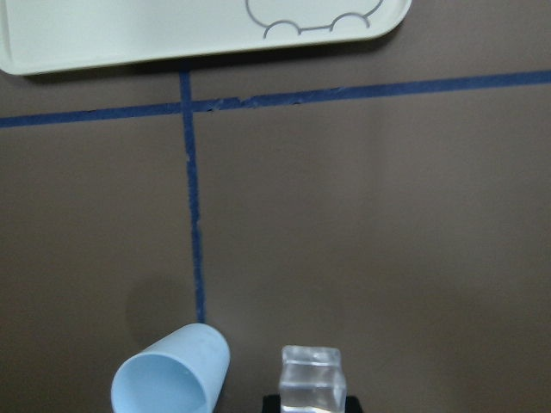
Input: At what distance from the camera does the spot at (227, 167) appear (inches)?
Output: approx. 13.7 inches
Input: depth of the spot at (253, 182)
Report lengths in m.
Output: approx. 0.345 metres
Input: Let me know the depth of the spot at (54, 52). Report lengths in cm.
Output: approx. 36.5 centimetres
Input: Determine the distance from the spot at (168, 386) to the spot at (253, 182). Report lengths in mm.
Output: approx. 195 millimetres
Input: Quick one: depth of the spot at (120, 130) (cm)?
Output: approx. 36.3 centimetres
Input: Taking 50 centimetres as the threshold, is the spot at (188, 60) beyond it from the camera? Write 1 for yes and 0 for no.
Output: 0
